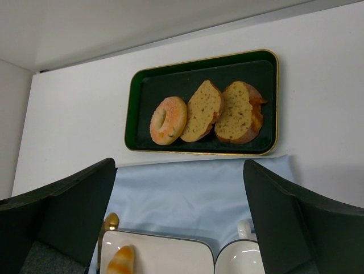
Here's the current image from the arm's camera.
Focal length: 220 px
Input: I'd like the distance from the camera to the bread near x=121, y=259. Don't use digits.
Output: Seventeen inches.
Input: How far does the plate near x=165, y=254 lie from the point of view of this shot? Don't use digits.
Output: Sixteen inches.
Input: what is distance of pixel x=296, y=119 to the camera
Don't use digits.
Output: Fourteen inches.
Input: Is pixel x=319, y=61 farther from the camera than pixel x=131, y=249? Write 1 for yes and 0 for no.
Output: 0
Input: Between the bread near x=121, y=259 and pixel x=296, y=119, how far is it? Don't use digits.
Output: Sixteen inches.
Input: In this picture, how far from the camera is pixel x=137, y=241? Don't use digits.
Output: Seventeen inches.
